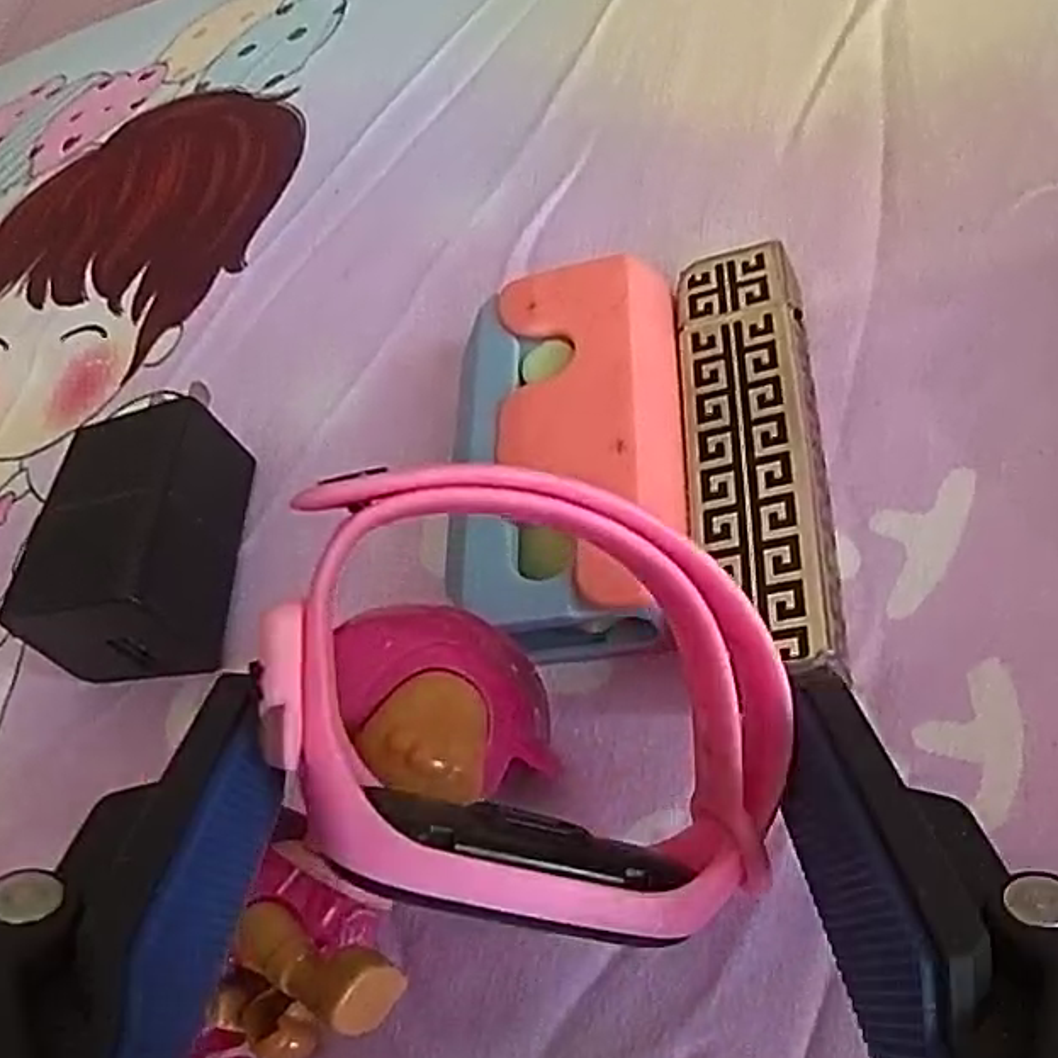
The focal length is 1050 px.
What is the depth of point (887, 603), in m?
0.150
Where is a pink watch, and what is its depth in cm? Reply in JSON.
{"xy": [647, 897], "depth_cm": 10.4}
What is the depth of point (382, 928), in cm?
15.1
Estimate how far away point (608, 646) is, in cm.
16.3
